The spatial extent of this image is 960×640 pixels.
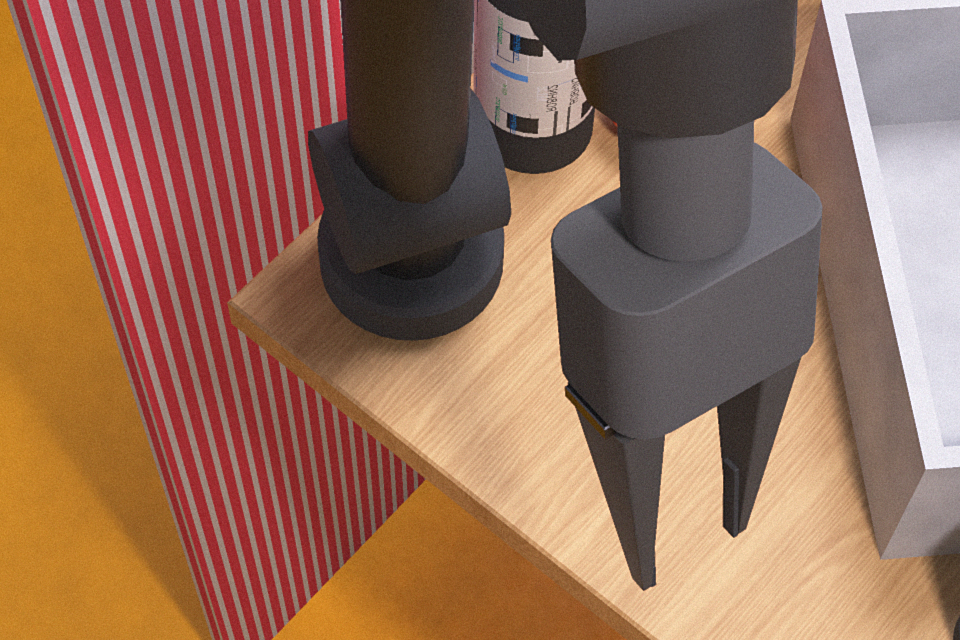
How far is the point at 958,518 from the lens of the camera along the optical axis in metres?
1.033

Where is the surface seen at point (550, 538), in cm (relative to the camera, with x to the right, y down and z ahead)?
(3.9, 12.2, 108.1)

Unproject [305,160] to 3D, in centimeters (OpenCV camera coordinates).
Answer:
(-12.4, -11.3, 137.1)

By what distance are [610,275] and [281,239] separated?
83.5 centimetres

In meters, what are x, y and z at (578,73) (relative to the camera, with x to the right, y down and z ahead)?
(0.029, -0.072, 0.567)

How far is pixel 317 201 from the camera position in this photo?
142.7 cm

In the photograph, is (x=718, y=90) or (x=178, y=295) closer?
(x=718, y=90)

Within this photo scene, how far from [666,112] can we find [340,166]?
1.685ft

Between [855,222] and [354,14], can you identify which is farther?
[855,222]

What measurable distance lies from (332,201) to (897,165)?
0.367m

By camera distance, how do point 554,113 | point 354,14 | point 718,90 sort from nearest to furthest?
point 718,90 < point 354,14 < point 554,113

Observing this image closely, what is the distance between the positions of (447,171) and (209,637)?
1.049 metres

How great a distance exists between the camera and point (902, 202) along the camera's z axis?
3.900 feet

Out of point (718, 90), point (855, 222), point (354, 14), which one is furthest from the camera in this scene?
point (855, 222)

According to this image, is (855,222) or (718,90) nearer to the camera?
(718,90)

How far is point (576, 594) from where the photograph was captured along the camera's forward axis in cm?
108.7

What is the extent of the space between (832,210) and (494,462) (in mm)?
247

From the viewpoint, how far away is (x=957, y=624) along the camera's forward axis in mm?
1049

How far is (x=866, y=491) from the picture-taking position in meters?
1.096

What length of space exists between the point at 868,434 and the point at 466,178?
10.54 inches

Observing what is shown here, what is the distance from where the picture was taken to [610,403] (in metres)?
0.633

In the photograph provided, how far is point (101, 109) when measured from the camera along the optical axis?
3.678 feet

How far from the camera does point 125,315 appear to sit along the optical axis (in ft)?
4.253
